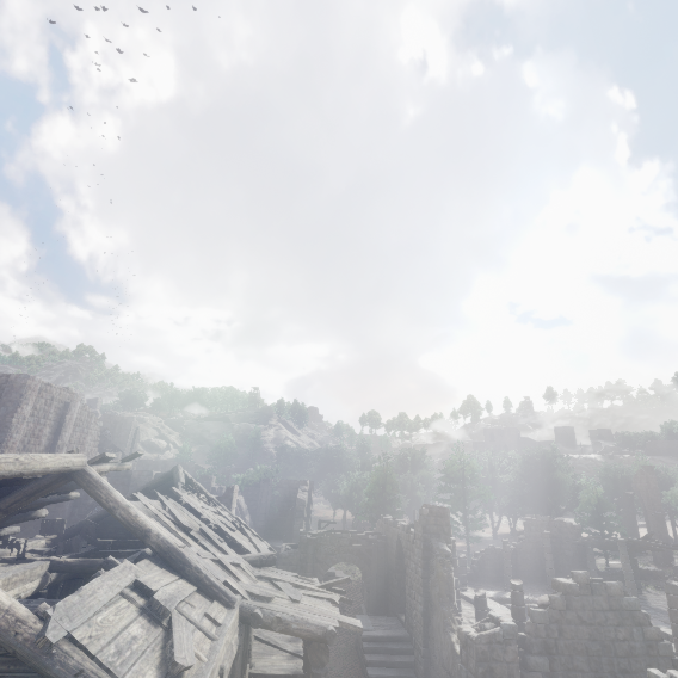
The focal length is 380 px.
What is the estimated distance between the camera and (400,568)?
72.6ft

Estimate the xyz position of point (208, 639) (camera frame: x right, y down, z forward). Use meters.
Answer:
(-2.47, 5.75, 7.38)

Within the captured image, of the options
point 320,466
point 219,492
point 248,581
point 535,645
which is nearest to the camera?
point 248,581

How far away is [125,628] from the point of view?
602cm

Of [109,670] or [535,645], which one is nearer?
[109,670]

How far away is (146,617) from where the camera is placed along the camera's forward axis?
21.8ft

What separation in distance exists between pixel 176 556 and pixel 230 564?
103 inches

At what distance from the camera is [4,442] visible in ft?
84.6

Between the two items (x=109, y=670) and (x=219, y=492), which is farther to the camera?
(x=219, y=492)

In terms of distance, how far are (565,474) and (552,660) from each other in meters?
43.6

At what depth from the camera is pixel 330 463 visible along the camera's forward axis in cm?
7684

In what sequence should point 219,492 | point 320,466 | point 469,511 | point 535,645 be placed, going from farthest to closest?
point 320,466 > point 219,492 > point 469,511 > point 535,645

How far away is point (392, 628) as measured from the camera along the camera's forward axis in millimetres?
19814

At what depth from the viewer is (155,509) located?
11190 mm

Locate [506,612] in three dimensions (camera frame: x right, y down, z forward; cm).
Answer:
(940, 1538, 2112)

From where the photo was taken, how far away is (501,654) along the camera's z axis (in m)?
11.4

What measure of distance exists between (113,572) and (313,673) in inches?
219

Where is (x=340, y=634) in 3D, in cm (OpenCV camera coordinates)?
(15, 1716, 2216)

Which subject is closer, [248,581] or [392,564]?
[248,581]

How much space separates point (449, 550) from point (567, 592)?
5015mm

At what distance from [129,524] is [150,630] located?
360 cm

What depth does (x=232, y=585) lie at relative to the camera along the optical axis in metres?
9.97

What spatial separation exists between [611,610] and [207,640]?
13145 millimetres
